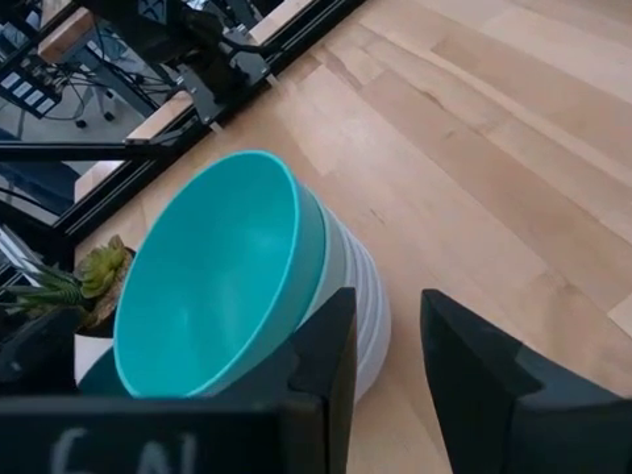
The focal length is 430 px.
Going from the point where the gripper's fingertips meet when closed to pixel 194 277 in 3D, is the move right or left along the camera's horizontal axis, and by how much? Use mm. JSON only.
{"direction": "left", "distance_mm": 102}

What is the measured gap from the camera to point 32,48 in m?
1.58

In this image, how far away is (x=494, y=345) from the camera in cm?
7.0

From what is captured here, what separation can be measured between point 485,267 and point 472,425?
0.842 feet

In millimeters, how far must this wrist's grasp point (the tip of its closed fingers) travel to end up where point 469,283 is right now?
222

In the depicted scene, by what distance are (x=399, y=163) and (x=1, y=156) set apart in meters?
0.49

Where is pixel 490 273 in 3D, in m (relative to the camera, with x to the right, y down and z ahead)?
(0.129, 0.027, 0.303)

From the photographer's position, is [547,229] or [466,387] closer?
[466,387]

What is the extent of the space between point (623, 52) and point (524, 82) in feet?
0.26

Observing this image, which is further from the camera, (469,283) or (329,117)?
(329,117)

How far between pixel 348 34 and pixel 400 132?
0.23 metres

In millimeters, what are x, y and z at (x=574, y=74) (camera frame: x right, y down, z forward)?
(227, -143, 351)

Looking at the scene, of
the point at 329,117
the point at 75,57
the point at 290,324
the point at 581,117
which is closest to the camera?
the point at 290,324

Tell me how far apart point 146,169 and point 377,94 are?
0.35 m

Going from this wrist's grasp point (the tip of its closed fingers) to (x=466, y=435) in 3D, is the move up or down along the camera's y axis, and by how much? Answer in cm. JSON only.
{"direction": "down", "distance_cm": 1.7}

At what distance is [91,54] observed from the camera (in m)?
1.53

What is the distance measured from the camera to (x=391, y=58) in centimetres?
49.8

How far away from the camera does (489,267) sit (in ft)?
1.00

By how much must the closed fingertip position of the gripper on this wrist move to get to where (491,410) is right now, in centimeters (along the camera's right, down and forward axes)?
(0.6, 0.9, -4.5)

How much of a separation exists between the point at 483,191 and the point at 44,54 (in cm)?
155.0

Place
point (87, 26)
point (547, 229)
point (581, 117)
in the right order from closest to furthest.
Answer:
point (547, 229)
point (581, 117)
point (87, 26)

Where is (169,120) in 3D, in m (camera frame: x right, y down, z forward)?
(-0.235, -0.188, 0.710)

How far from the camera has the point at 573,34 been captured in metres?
0.37

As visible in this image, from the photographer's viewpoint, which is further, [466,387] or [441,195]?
[441,195]

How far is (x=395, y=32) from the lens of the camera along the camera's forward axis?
52.2 cm

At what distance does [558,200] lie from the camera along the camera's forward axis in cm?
30.1

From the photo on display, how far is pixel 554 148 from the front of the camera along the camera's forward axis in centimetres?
32.5
